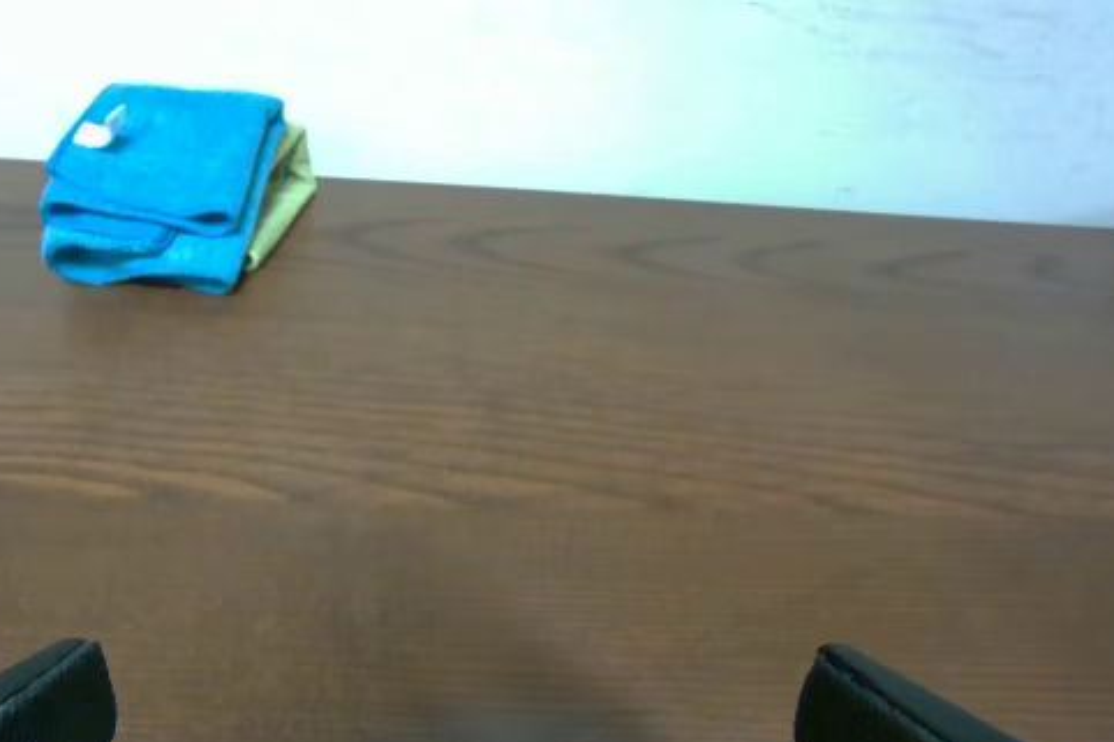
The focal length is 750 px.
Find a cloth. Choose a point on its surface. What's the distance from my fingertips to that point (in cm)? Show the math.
Where the fingertips would meet: at (441, 684), depth ~ 9.5 cm
Cloth: at (153, 197), depth ~ 43.5 cm
Forward = object depth - fingertip depth = 43.5 - 9.5 = 34.0 cm
Right of the fingertips ~ -17.1 cm
Down from the fingertips ~ -16.2 cm
Straight-line distance = sqrt(forward**2 + right**2 + down**2) = sqrt(34.0**2 + (-17.1)**2 + (-16.2)**2) = 41.4 cm
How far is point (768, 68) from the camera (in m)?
0.573
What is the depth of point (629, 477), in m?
0.354
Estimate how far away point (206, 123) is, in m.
0.479
